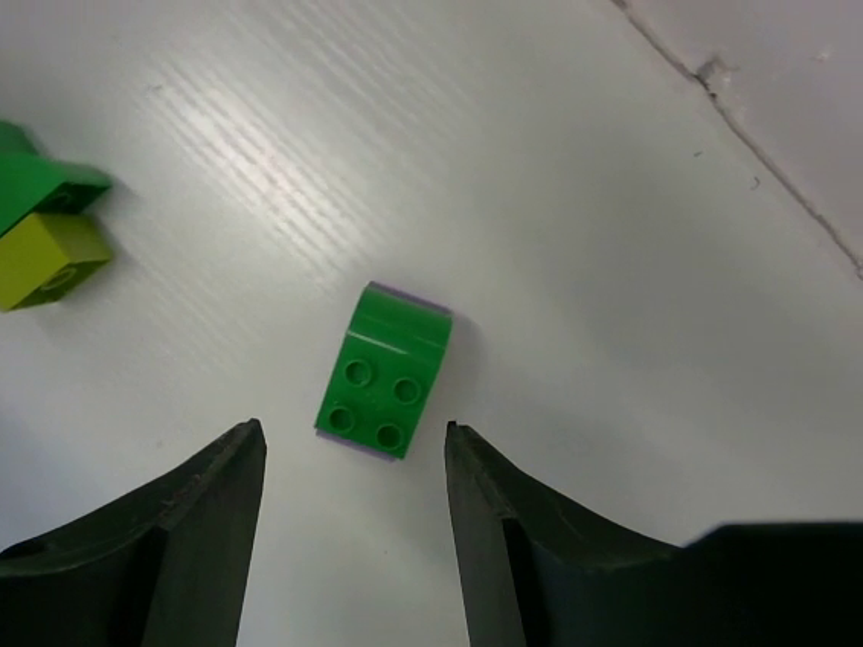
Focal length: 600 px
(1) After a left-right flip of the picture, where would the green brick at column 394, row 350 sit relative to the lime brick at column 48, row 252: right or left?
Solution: left
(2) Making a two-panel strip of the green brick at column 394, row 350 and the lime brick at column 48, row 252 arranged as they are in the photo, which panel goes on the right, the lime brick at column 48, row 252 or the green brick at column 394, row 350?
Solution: the green brick
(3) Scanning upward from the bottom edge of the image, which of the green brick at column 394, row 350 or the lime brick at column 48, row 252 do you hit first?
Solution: the green brick
